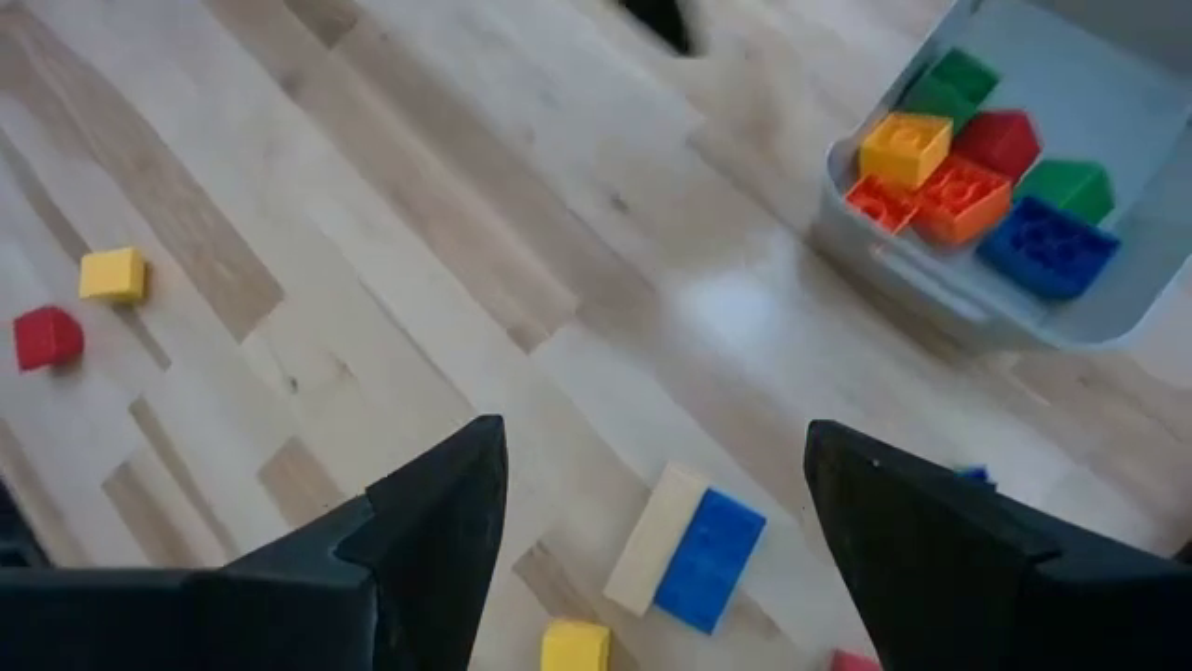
Q1. Width across the blue block at (727, 524), please.
A1. Around 1.3 in across.

Q2. Give me the depth of the red block at (47, 332).
A2. 15.7 in from the camera.

Q3. Could you work out the distance between the yellow block at (907, 142) and the blue block at (727, 524)?
A3. 8.4 in or so.

Q4. Okay, and how long is the blue block at (727, 524)?
A4. Looks like 2.5 in.

